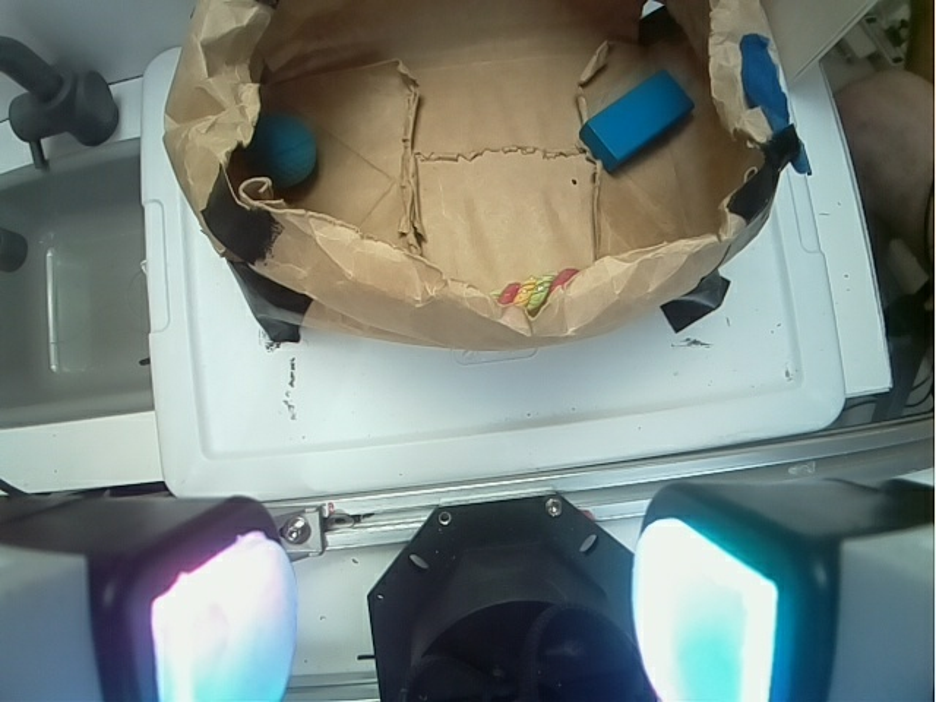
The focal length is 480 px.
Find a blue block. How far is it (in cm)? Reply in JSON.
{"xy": [636, 120], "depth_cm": 26.4}
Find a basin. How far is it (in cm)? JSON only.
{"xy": [91, 315], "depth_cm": 32.6}
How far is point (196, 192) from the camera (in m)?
0.172
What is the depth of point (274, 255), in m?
0.160
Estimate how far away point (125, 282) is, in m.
0.327
